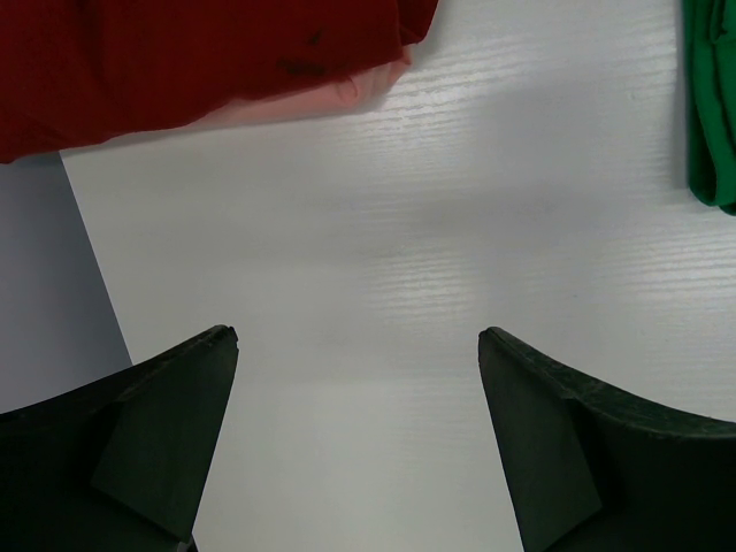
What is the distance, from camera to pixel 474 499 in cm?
27.7

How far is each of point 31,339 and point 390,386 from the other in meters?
0.221

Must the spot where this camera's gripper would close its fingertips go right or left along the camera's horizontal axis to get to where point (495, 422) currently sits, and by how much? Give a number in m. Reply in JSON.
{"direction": "right", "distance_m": 0.041}

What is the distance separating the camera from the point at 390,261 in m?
0.238

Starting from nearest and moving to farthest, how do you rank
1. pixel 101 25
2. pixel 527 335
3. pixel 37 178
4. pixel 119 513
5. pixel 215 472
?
pixel 119 513, pixel 101 25, pixel 527 335, pixel 37 178, pixel 215 472

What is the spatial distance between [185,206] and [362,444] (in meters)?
0.180

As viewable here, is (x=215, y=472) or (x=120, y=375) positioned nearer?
(x=120, y=375)

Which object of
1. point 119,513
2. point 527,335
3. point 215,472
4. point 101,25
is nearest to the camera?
point 119,513

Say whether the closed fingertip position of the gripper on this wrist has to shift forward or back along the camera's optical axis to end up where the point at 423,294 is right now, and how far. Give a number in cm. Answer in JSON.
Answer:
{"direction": "forward", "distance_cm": 9.1}

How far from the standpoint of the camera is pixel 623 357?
22.4cm

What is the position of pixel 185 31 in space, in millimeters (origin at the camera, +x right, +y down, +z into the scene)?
(-69, -93, 165)

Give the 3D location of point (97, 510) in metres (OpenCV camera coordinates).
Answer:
(-0.047, 0.039, 0.077)

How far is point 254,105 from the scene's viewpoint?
0.656 ft

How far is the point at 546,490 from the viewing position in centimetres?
9.0

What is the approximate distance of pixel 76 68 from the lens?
6.99 inches

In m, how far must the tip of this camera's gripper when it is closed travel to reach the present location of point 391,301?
0.098

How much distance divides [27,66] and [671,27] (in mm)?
257

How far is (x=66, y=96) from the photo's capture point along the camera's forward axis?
0.611 ft

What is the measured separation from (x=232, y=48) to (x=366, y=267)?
12.1 centimetres

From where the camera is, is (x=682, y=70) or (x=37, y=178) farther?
(x=37, y=178)

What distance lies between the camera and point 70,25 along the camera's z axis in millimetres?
169

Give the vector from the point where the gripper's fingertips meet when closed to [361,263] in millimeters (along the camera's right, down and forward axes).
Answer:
(1, -26, 94)

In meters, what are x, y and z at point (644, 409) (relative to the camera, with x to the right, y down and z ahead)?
(0.047, 0.022, 0.077)

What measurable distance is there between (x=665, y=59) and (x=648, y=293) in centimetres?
10.2

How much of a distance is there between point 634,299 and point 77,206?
325 millimetres

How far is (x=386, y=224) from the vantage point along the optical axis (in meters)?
0.232

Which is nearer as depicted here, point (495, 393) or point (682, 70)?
point (495, 393)
